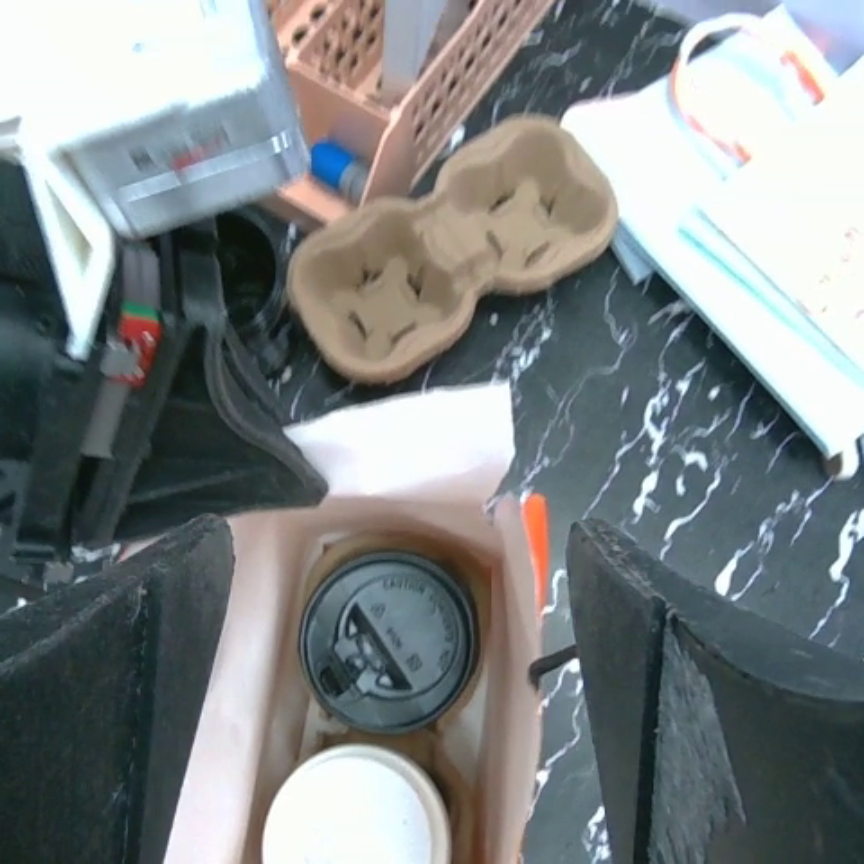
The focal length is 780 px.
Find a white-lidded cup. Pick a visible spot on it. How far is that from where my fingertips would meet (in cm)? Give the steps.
Where the fingertips would meet: pixel (393, 532), depth ~ 14.9 cm
White-lidded cup: pixel (357, 809), depth ~ 36.4 cm
Ahead = object depth - fingertip depth = 36.4 - 14.9 = 21.5 cm
Right of the fingertips ~ -2.9 cm
Down from the fingertips ~ 15.5 cm
Straight-line distance = sqrt(ahead**2 + right**2 + down**2) = sqrt(21.5**2 + (-2.9)**2 + 15.5**2) = 26.7 cm
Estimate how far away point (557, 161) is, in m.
0.513
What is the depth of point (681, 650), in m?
0.084
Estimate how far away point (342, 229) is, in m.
0.493
